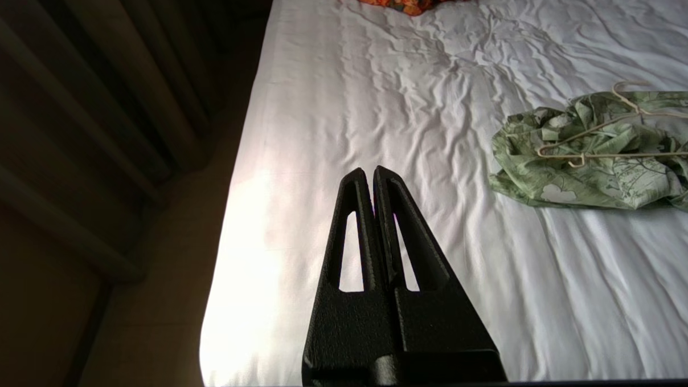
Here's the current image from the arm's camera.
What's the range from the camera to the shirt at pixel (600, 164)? around 606 millimeters
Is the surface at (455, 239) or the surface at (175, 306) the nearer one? the surface at (455, 239)
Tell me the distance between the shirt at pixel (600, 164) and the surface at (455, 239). around 271 millimeters
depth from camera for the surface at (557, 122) around 661 millimeters
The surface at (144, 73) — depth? around 1058 millimeters
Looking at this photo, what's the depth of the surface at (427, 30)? around 938 millimeters
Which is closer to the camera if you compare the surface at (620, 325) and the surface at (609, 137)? the surface at (620, 325)
